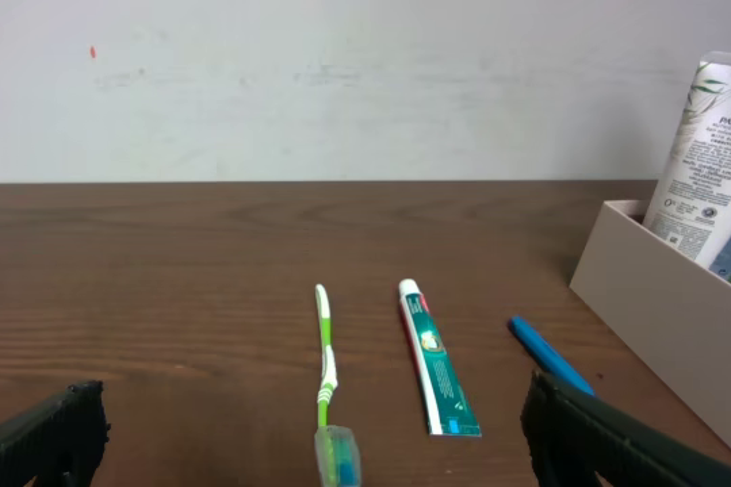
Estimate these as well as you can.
Could you check whether the toothbrush at (337, 455) is right or left of the gripper in this image?
=> right
so is the tube at (689, 218) within 6 inches of the fingertips in a straight line or what? Reply YES or NO.
=> NO
Up or down in the image: which way must the tube at (689, 218) move to reach the toothbrush at (337, 455)?
=> down
